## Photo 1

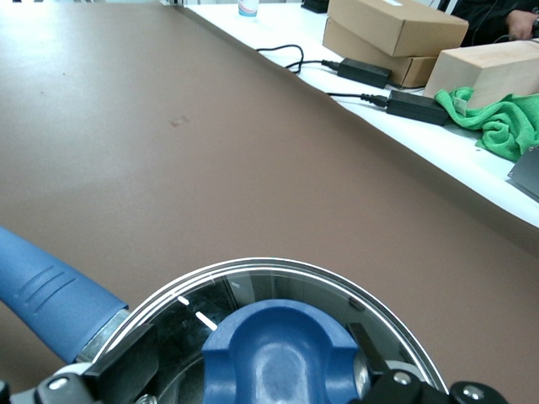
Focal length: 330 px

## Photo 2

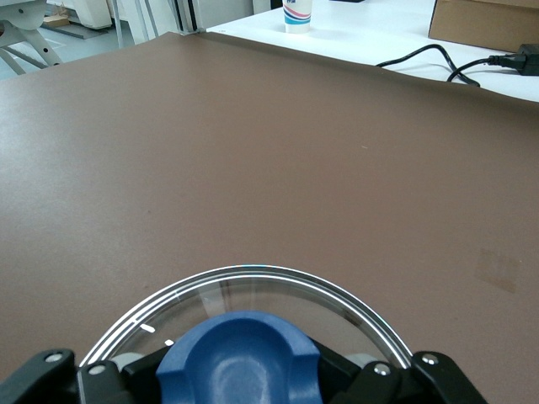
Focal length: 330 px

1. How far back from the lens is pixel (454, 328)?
18.1 cm
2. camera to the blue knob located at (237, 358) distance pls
12.3 cm
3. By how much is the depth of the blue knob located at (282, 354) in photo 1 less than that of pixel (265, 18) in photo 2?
67.8 cm
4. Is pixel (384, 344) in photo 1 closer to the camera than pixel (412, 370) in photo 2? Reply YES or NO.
NO
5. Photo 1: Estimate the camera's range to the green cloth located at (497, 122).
53.4 cm
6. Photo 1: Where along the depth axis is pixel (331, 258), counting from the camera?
32.7 cm
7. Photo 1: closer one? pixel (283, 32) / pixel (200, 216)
pixel (200, 216)
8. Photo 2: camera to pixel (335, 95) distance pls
41.5 cm
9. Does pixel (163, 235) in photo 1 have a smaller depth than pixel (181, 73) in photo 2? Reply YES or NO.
YES
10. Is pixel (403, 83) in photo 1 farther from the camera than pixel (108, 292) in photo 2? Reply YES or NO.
YES
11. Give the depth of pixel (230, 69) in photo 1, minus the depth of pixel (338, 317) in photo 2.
46.8 cm
